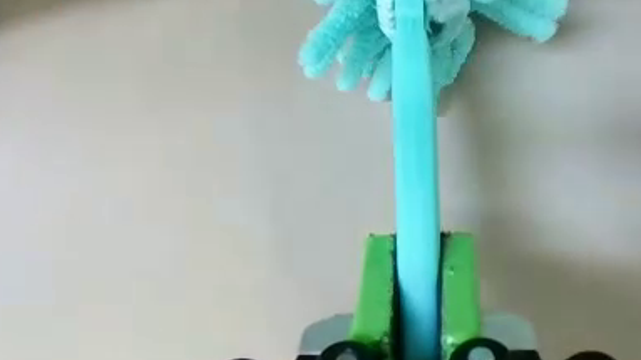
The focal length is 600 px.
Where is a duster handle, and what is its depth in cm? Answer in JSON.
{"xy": [417, 169], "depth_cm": 13.3}
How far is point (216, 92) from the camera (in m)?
0.232
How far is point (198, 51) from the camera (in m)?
0.237
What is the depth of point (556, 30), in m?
0.185
